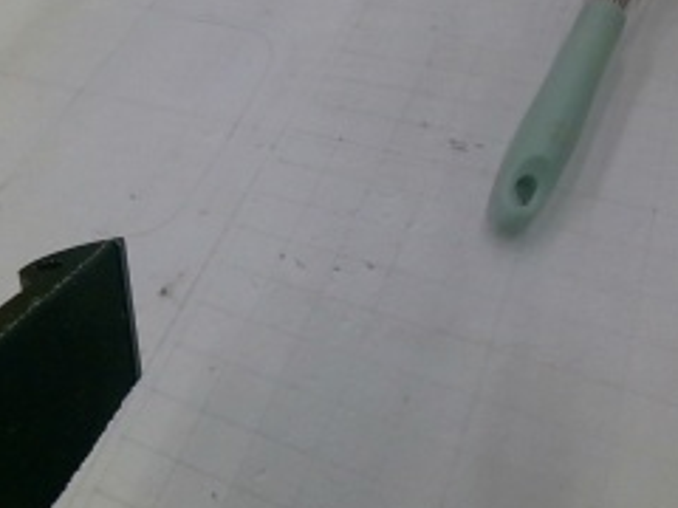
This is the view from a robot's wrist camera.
If someone looks at this photo as it is, which side, right or left, should they search for the pale green handle?
Answer:
Right
If the photo were rotated a quarter turn counterclockwise, would the pale green handle end up nearer the bottom or top?
Answer:
Top
